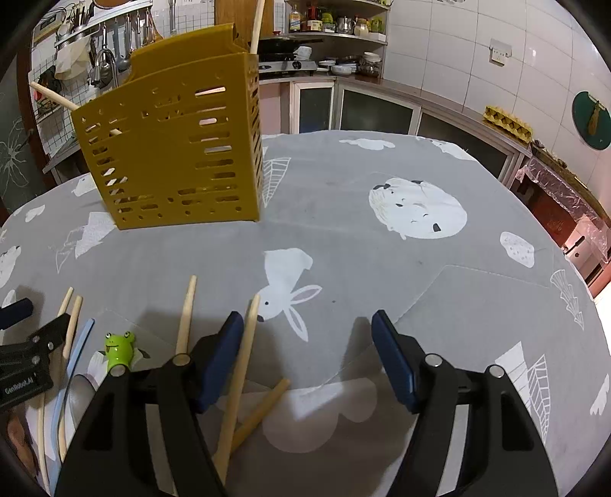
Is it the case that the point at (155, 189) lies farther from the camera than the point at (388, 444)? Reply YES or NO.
YES

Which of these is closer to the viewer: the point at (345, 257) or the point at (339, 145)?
The point at (345, 257)

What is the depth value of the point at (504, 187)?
10.8 in

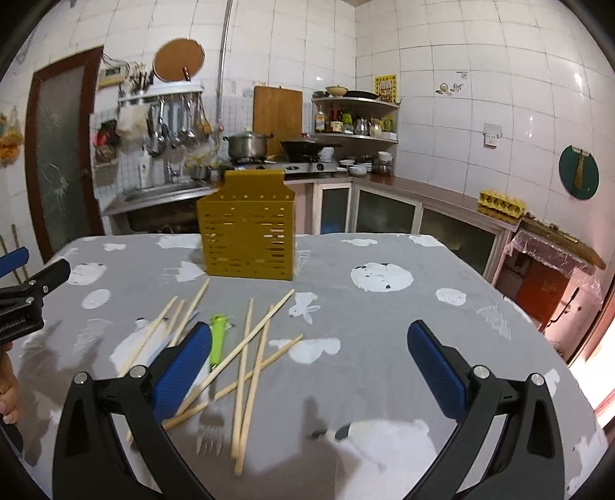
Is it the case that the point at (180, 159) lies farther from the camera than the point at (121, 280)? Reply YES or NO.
YES

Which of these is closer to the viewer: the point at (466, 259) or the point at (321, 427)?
The point at (321, 427)

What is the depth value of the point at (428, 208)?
45.9 in

